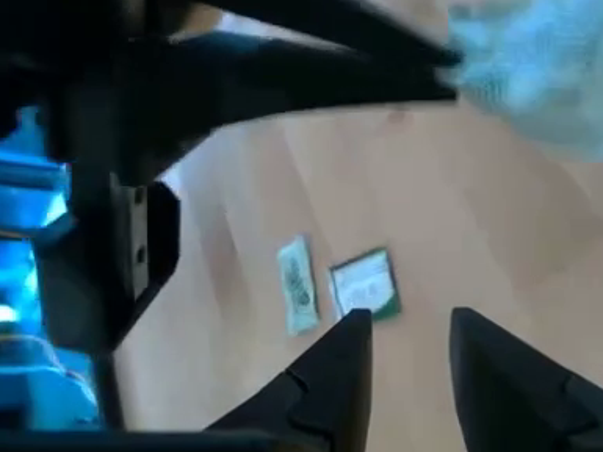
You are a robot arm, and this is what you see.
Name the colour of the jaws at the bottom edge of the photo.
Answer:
The jaws at the bottom edge are black.
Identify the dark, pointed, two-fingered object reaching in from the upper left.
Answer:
A robot gripper
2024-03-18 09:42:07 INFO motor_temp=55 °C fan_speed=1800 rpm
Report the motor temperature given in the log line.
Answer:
The motor temperature is 55 °C.
distance camera pixel <588, 32>
I need it in inches. No need to be exact.
Answer:
4 inches
Okay, pixel <49, 290> versus pixel <218, 83>: which one's closer to the camera?
Answer:
pixel <218, 83>
how far away is the held packet at <572, 57> from the camera in this shot
I need it in inches. No need to be exact.
Answer:
4 inches
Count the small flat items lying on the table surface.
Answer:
There are two small flat items lying on the table.
